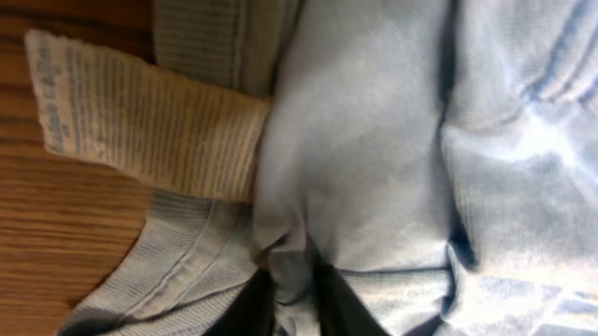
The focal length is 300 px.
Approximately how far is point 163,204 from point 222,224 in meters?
0.016

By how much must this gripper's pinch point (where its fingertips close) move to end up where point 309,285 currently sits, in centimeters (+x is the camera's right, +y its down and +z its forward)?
(0.4, 0.1, -0.6)

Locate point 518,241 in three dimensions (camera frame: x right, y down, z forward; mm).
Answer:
(54, 18, 74)

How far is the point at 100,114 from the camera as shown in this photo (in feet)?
0.204

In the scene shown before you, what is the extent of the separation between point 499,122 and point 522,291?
63 mm

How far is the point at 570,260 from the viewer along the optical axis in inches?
3.00

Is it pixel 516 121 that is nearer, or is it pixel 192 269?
pixel 516 121

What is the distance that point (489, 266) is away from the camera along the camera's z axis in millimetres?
78

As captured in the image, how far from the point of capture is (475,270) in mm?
82

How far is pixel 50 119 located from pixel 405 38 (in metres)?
0.073

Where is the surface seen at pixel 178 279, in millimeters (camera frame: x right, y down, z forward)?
(-37, 34, 92)

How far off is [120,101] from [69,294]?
78 mm

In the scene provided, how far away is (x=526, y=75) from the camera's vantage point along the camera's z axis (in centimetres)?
6.2

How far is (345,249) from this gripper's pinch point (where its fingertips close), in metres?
0.019

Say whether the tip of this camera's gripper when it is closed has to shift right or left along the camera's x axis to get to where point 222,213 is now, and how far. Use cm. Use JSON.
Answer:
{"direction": "left", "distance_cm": 1.9}

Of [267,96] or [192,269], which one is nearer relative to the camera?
[267,96]

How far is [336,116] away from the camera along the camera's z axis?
65 mm

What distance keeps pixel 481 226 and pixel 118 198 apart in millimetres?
91

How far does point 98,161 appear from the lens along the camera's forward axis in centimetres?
6.9

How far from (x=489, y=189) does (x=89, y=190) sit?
97 millimetres

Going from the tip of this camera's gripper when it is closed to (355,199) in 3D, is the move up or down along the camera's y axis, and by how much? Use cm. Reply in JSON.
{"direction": "up", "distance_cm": 2.6}

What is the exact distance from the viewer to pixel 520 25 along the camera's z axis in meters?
0.057

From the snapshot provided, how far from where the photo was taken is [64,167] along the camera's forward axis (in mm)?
70

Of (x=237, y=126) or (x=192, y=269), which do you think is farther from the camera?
(x=192, y=269)

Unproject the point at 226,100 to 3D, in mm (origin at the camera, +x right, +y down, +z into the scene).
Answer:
(-15, -14, 61)
